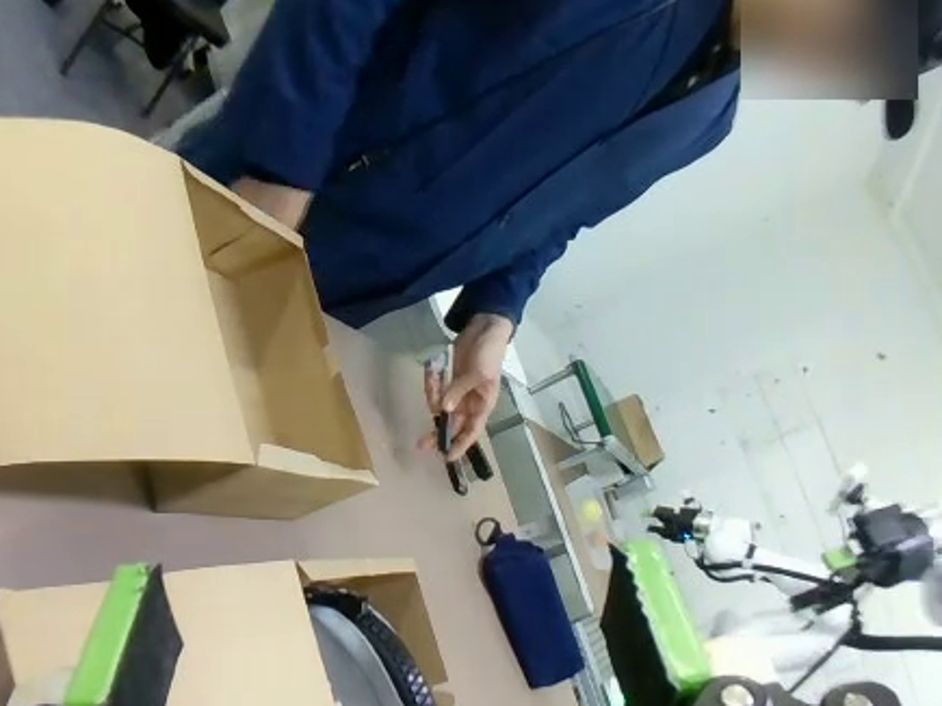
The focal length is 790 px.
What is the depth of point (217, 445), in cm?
45.1
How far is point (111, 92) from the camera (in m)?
2.152
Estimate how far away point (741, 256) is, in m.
3.483
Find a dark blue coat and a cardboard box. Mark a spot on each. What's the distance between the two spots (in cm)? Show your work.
Dark blue coat: pixel (468, 46), depth ≈ 73.8 cm
Cardboard box: pixel (131, 312), depth ≈ 44.8 cm
Gap across the image ≈ 36.8 cm
Depth gap = 73.8 − 44.8 = 29.0 cm
Straight-line distance = √(gap across the image² + depth gap²) = √(36.8² + 29.0²) = 46.9 cm
